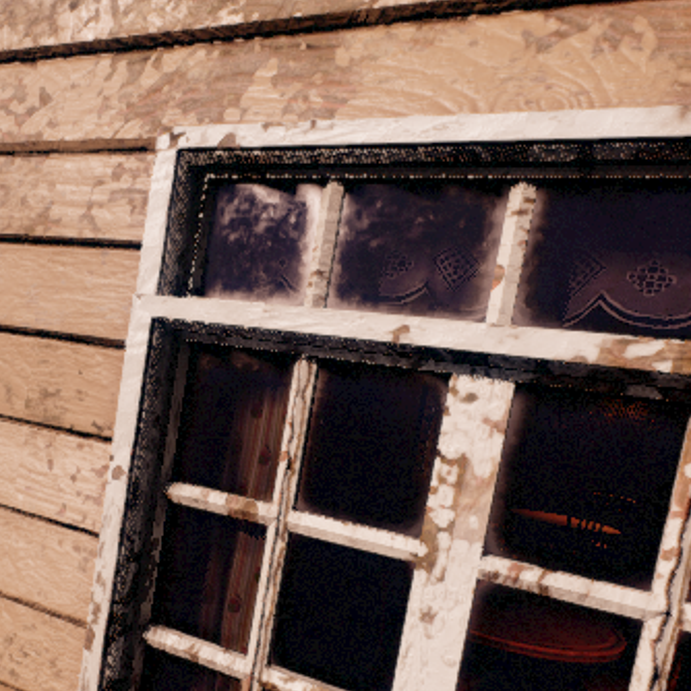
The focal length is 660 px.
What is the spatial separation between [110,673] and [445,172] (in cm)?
122

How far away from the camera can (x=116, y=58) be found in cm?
152

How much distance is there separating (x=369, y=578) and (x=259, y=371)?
6481mm

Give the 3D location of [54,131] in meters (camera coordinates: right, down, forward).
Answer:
(-0.68, -0.49, 1.53)

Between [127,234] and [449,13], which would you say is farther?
[127,234]

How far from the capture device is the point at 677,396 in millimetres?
1138

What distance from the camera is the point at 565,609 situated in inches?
174

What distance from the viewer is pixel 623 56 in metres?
1.20

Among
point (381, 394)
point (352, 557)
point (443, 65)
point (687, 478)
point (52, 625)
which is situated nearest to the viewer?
point (687, 478)

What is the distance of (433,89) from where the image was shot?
4.20 ft

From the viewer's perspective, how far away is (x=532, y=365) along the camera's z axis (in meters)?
1.17

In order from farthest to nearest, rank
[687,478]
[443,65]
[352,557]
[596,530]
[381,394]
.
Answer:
[596,530], [381,394], [352,557], [443,65], [687,478]

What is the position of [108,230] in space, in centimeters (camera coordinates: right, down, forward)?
(-53, -25, 145)

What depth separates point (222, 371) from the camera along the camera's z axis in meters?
1.51

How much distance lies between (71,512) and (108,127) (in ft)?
2.82

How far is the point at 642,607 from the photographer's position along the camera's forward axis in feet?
3.63

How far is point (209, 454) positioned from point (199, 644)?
1.41 ft

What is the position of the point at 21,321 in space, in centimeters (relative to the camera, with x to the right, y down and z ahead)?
(-77, -6, 149)

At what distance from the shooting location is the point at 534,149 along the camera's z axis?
1.21 m

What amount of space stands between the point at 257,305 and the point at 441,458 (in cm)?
44

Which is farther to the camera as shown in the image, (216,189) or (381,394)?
(381,394)

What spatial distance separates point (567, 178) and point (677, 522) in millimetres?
586

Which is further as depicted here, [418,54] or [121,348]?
[121,348]
